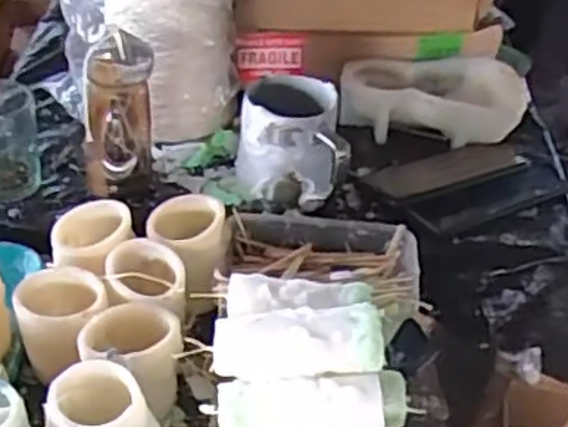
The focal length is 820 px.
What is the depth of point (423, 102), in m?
0.844
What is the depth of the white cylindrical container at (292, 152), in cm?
76.1
